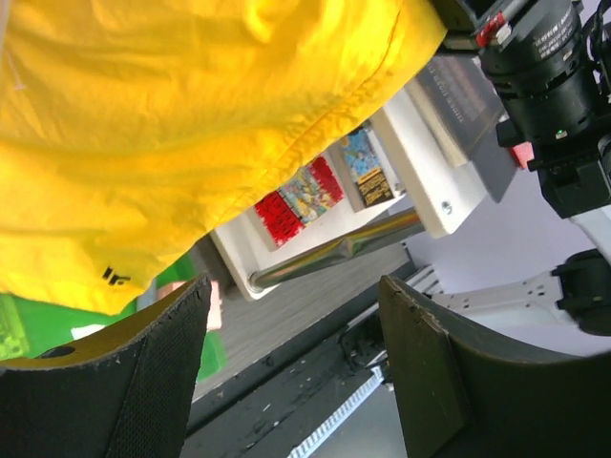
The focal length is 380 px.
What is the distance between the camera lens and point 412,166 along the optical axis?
0.977 ft

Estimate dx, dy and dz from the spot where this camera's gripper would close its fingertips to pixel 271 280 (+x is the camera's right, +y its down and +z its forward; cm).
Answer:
(-4.1, 4.4, 32.5)

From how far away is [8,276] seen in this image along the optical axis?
14.47 inches

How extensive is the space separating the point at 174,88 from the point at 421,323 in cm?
22.1

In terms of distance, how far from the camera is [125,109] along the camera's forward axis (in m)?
0.27

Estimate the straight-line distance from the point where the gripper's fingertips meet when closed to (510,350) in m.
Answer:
0.09

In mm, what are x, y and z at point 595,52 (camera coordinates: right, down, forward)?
(189, -116, 243)

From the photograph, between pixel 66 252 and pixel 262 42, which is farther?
pixel 66 252

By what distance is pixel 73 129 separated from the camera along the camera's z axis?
0.29 meters

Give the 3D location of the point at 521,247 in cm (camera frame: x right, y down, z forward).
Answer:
(47.5, 3.7, 82.1)

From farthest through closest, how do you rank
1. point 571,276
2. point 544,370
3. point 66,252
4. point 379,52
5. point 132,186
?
point 571,276 → point 66,252 → point 132,186 → point 379,52 → point 544,370

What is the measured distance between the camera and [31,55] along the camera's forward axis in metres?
0.26

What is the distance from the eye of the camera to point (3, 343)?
1.171 feet

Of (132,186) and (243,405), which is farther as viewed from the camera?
(243,405)

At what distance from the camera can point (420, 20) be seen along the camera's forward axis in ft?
0.67

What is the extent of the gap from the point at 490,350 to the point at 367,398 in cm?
66.5

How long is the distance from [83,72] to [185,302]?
0.23 meters

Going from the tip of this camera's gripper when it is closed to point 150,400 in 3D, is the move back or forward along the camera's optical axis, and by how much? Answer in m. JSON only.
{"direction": "back", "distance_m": 0.065}

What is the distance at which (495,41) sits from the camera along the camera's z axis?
201 mm

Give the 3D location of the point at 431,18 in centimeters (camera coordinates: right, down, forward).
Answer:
(6.9, -11.8, 20.6)

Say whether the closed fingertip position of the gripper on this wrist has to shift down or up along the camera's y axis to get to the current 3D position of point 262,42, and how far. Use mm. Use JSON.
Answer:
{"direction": "up", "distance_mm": 128}

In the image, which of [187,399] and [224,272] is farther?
[224,272]

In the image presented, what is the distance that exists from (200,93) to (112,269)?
0.853 feet

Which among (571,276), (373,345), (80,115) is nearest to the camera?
(80,115)

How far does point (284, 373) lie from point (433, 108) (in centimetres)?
43.1

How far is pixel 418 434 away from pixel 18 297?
1.404 feet

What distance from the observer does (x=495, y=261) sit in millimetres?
866
